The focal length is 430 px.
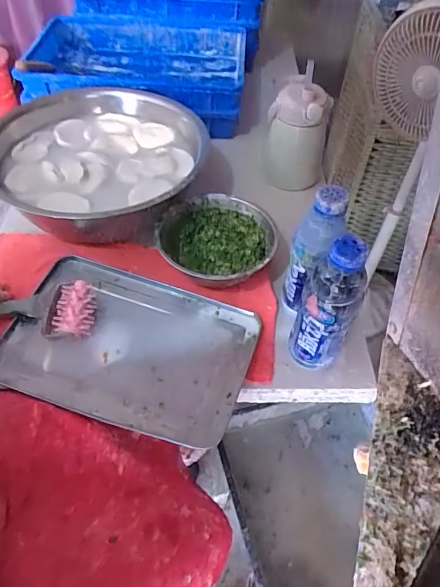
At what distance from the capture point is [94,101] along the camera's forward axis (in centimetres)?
88.0

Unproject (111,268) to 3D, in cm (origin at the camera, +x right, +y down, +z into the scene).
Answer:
(-17.5, -3.9, 70.6)

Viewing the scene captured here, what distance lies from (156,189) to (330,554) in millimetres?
685

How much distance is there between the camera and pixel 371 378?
613mm

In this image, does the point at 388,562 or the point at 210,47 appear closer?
the point at 388,562

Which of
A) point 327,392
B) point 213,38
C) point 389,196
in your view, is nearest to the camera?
point 327,392

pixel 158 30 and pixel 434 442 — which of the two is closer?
pixel 434 442

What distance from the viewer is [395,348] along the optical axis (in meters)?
0.533

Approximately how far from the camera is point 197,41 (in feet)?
3.618

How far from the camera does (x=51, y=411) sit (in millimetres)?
538

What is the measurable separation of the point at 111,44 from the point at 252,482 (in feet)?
3.587

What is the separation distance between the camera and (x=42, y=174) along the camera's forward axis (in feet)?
2.525

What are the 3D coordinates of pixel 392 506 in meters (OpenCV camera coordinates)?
(0.168, 0.209, 0.414)

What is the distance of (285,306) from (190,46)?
0.799 meters

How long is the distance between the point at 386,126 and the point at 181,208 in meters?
0.842

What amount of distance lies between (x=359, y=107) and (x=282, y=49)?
17.57 inches

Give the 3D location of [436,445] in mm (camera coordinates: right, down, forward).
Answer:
(226, 159, 444)

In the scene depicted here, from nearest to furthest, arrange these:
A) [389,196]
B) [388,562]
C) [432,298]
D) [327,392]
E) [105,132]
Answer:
[388,562] < [432,298] < [327,392] < [105,132] < [389,196]

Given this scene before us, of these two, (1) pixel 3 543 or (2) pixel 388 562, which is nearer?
(2) pixel 388 562

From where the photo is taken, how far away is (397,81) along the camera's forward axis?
2.980 feet

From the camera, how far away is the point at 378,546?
0.393 m

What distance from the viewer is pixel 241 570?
1135 mm

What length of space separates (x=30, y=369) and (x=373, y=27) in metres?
1.499
